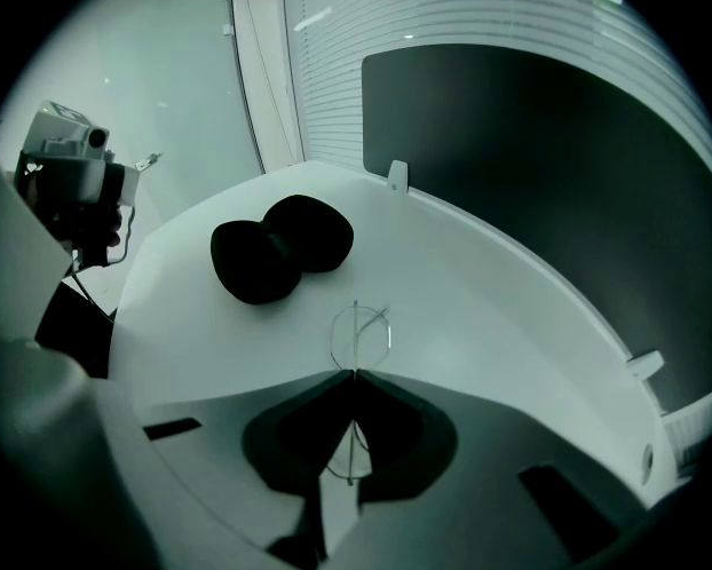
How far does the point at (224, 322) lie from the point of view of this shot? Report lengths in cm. 13.2 cm, roughly.
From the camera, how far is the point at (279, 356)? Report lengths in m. The point at (279, 356) sits about 0.113 m away.
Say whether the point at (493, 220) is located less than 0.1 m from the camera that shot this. No
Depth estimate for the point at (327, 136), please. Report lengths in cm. 39.1 cm.
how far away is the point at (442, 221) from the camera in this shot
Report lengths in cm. Maybe 20.9 cm.
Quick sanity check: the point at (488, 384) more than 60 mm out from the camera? Yes
